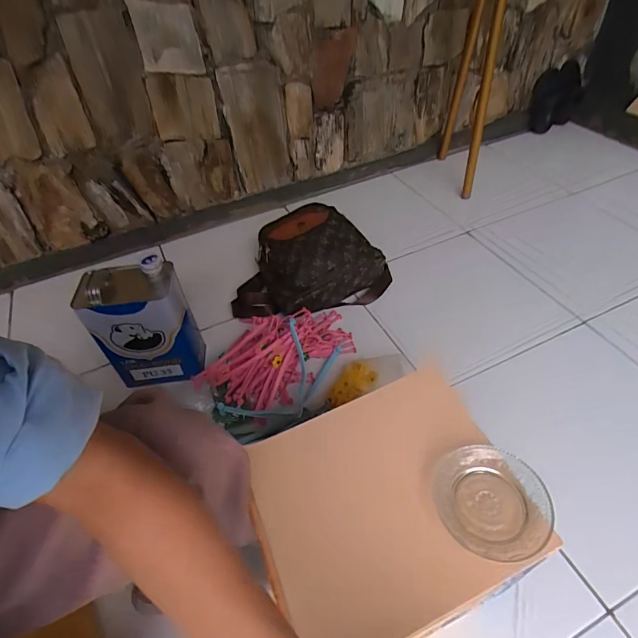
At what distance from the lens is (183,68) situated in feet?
3.083

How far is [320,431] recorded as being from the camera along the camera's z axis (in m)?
0.521

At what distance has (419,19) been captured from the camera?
106.0cm

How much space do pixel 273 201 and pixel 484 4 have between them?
27.92 inches

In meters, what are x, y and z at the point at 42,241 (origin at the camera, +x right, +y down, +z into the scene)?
(-0.688, -0.194, 1.042)

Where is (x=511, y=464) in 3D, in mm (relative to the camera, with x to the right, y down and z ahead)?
(211, 159, 458)

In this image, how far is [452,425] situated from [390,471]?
0.297 feet

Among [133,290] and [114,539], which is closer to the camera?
[114,539]

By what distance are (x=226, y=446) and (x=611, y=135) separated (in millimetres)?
1586

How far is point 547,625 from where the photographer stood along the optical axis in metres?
0.570

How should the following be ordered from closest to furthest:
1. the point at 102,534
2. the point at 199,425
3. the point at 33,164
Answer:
the point at 102,534 < the point at 199,425 < the point at 33,164

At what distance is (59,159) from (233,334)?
1.860 feet

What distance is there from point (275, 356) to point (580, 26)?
1407 mm

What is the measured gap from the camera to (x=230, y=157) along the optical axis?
1.120 meters

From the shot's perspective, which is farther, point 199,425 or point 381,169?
point 381,169

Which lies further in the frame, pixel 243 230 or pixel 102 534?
pixel 243 230

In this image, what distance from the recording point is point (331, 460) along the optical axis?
50.3 cm

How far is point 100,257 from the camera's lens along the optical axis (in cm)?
111.1

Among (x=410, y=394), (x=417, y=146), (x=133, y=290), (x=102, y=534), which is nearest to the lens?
(x=102, y=534)

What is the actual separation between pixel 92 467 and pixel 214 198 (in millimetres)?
1027

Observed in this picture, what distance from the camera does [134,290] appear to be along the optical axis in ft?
2.503

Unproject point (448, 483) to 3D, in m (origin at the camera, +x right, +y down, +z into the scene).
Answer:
(0.142, 0.181, 0.460)

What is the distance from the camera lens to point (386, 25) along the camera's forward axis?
101.0 cm
